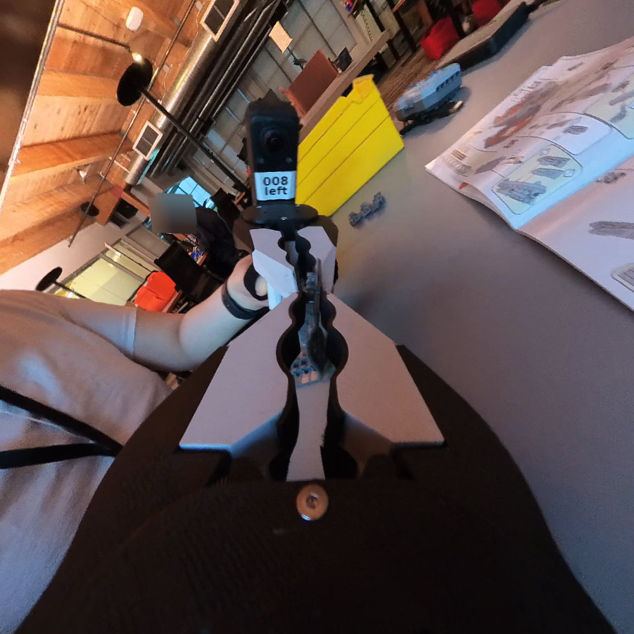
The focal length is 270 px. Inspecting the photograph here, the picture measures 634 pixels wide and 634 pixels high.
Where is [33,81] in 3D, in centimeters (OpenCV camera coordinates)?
(-258.3, -214.7, 242.3)

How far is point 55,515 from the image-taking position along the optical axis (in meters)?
0.231

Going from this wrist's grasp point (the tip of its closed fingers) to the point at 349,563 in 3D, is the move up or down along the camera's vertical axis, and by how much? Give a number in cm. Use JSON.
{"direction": "down", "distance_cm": 5.3}

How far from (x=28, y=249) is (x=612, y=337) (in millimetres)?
6641

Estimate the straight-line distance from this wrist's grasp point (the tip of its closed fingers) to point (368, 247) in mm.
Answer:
178

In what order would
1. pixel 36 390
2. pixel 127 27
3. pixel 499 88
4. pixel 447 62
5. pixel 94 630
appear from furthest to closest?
pixel 127 27 → pixel 447 62 → pixel 499 88 → pixel 36 390 → pixel 94 630

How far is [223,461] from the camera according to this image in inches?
2.41

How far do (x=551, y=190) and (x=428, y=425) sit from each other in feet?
0.588

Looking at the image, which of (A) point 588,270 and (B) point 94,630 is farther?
(A) point 588,270

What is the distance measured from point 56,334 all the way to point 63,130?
5794mm

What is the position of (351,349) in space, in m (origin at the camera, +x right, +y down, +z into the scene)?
(0.012, 0.011, 0.094)

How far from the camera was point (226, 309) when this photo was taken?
0.355 metres

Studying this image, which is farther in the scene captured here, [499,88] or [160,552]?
[499,88]

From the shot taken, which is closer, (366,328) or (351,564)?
(351,564)

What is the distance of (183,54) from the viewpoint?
4873 mm

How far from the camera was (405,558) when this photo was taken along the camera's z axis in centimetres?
4.3

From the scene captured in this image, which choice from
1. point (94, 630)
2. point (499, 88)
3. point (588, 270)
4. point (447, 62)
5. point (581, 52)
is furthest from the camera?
point (447, 62)

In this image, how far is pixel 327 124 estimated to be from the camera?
0.555 m

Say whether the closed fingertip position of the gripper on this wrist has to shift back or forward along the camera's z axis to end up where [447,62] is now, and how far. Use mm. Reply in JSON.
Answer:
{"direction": "forward", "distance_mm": 271}

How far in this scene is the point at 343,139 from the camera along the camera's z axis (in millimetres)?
392

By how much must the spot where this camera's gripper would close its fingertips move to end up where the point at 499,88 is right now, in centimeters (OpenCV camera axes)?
(20.6, -24.3, 14.4)

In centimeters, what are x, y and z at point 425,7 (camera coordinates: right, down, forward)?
(136.9, -391.5, 336.8)

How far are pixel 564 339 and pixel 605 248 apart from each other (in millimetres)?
47

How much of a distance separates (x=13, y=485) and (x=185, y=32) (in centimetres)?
714.1

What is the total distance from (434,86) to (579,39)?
15.5 centimetres

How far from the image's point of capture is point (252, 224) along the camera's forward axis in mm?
239

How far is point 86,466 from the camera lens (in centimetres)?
26.5
